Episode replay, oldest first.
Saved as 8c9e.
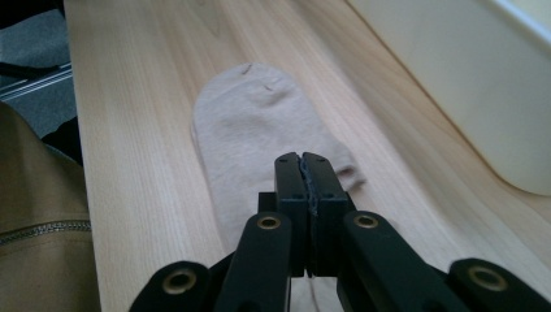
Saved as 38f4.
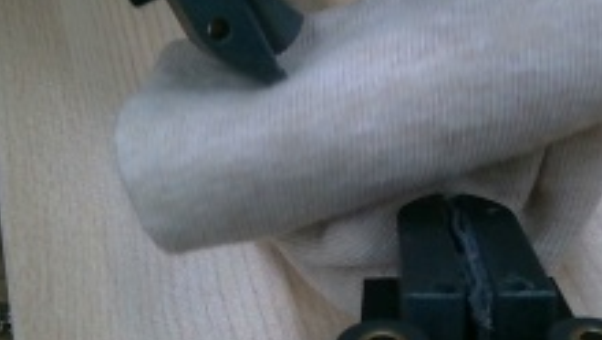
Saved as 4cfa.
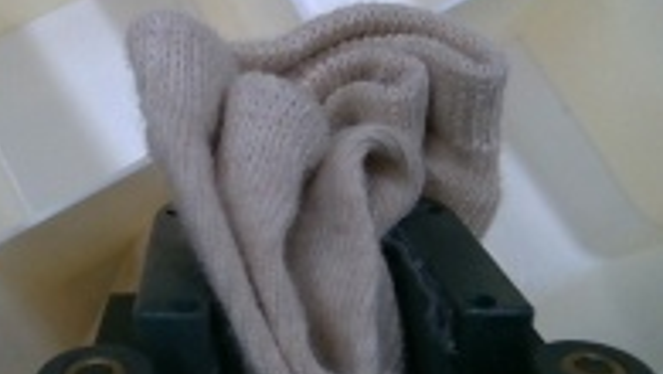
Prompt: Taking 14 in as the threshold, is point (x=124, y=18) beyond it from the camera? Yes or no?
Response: No

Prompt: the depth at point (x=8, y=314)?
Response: About 4.5 in

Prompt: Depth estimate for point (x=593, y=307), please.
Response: About 6.6 in

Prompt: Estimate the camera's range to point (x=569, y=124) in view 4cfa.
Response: About 7.1 in

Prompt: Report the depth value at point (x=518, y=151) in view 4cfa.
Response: About 6.9 in

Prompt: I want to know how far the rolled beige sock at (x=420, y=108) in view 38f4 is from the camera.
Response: About 3.0 in

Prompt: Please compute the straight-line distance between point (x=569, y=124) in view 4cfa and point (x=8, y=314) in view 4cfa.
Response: About 5.1 in

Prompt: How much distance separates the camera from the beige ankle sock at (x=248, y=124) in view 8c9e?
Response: About 7.7 in

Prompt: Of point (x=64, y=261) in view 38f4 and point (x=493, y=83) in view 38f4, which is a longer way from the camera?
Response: Point (x=64, y=261) in view 38f4

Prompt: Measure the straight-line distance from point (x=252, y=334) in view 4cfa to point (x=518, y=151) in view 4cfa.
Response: About 4.5 in

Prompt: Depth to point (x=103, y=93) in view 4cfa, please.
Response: About 6.3 in

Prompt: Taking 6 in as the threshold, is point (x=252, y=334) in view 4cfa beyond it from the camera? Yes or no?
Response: No

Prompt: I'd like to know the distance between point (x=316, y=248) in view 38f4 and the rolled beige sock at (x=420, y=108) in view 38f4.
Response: About 1.0 in

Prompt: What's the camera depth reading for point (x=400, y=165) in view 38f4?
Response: About 2.9 in

